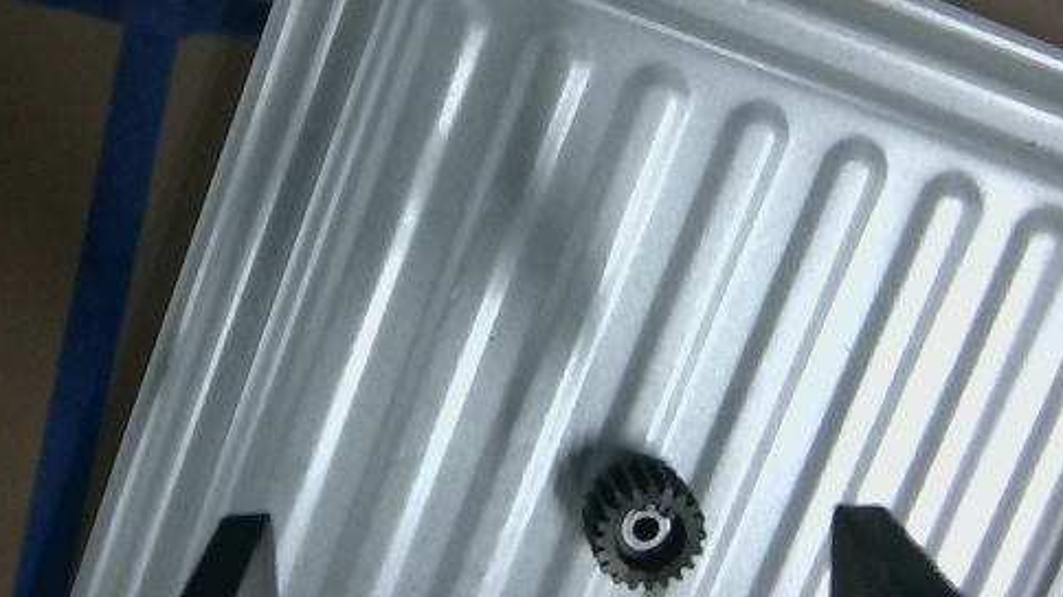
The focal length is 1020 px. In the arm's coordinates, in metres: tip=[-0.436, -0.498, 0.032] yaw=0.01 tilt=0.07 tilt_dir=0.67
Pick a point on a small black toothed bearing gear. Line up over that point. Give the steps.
Small black toothed bearing gear: at (646, 527)
Going straight down, the gripper lands at: (522, 461)
Error right in the image ≈ 0.022 m
Error up in the image ≈ -0.012 m
Image right, in the arm's axes = (cos(yaw), sin(yaw)) = (cos(0.01), sin(0.01)) = (1.000, 0.010)
Image up, in the arm's axes = (-sin(yaw), cos(yaw)) = (-0.010, 1.000)
Move = error right * image right + error up * image up = 0.022 * (1.000, 0.010) + (-0.012) * (-0.010, 1.000) = (0.022, -0.012) m
New position = tip + move = (-0.436, -0.498) + (0.022, -0.012) = (-0.414, -0.510) m
Length of the move = sqrt(0.022^2 + (-0.012)^2) = 0.025 m
Lined up to begin with (within 0.02 m)? 0.025 >= 0.02, so no
